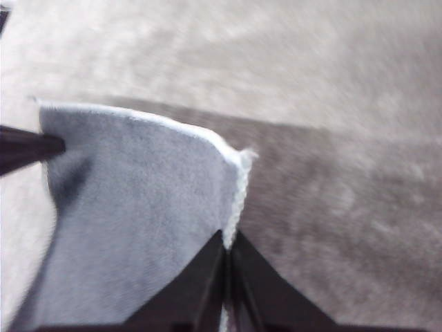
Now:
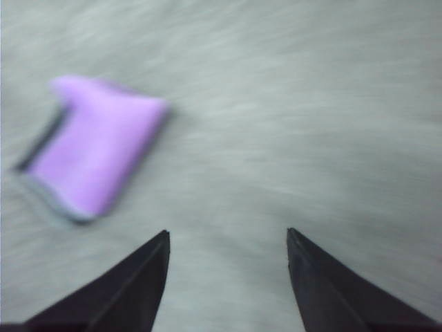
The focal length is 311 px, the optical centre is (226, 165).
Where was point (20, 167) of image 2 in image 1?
out of view
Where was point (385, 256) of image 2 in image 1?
out of view
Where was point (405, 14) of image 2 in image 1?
out of view
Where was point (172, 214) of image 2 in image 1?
out of view
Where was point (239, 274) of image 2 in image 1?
out of view
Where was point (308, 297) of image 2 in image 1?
on the gripper
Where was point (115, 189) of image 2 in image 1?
out of view
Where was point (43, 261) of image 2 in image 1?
out of view
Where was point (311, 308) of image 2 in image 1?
on the gripper
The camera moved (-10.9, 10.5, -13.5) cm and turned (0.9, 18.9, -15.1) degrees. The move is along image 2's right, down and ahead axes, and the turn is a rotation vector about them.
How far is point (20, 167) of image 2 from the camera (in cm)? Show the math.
In image 1: out of view, so can't triangulate
Depth ≈ 33.2 cm
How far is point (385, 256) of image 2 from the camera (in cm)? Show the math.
In image 1: out of view, so can't triangulate
Depth ≈ 21.7 cm
